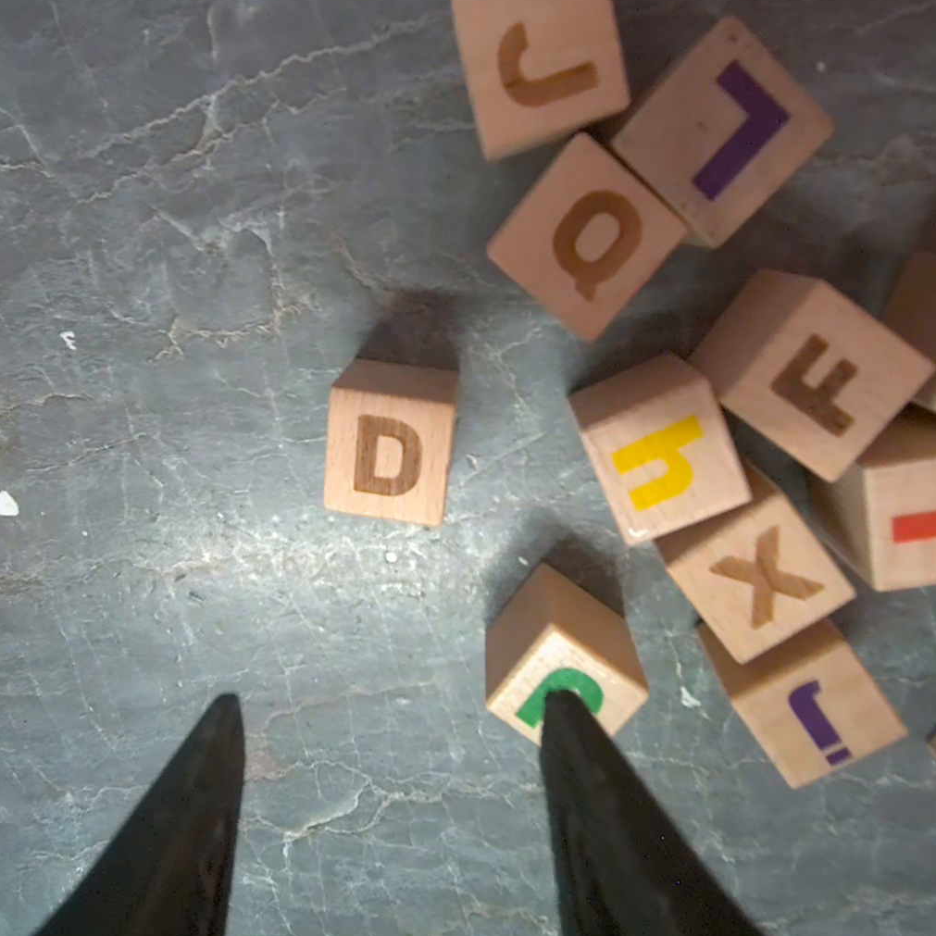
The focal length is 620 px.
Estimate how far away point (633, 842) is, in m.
0.066
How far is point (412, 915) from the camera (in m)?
0.216
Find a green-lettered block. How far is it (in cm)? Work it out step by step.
Location: (560, 657)
Edges: (516, 731), (609, 607)
Size in pixels = √((609 − 516)² + (731 − 607)²) = 155 px
True size ≈ 3.9 cm
Distance = focal length × true size ÷ size in pixels = 620 × 3.9 ÷ 155 = 15.6 cm
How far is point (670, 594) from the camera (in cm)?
17.6
